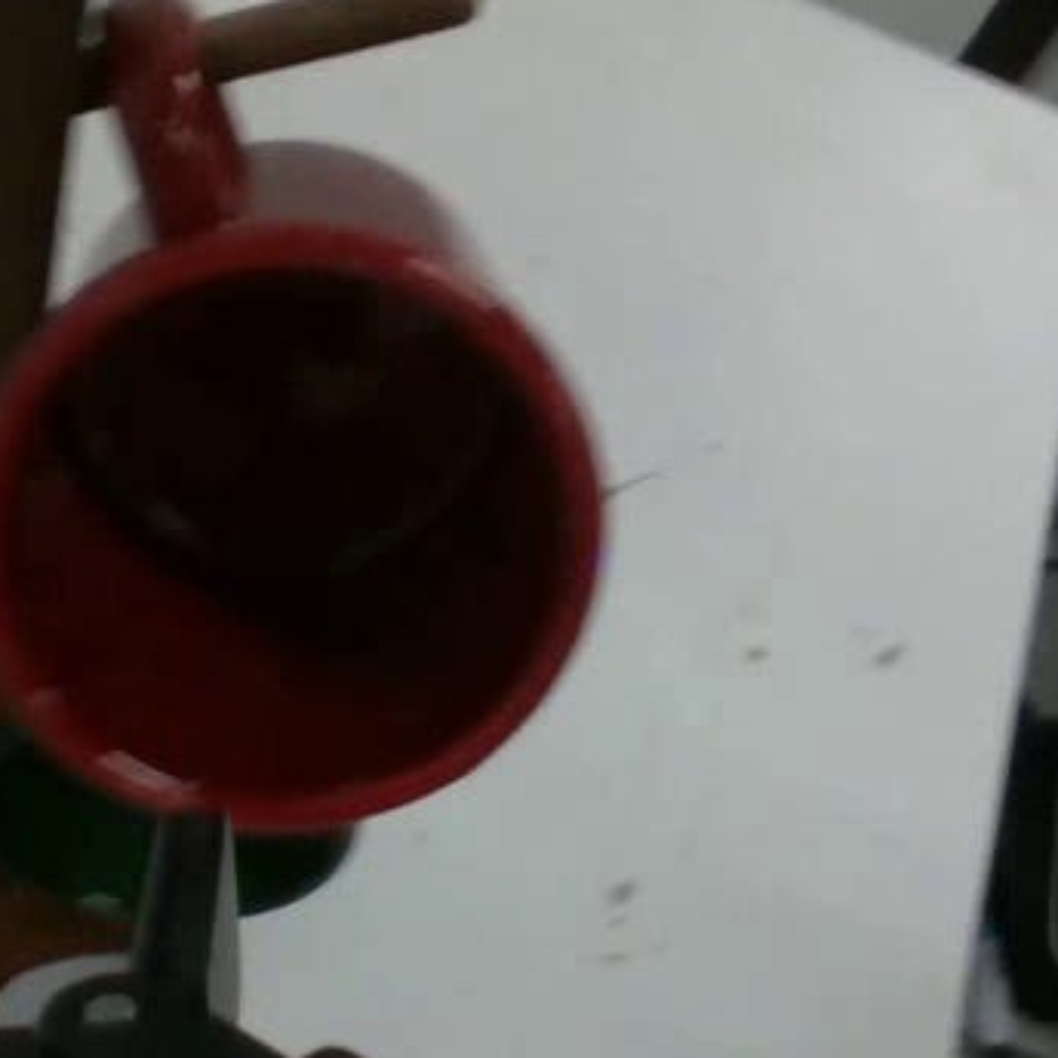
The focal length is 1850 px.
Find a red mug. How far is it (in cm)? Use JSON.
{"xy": [284, 502], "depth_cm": 38.0}
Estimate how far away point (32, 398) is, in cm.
27.5
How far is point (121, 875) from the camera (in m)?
0.450
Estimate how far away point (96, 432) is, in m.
0.362
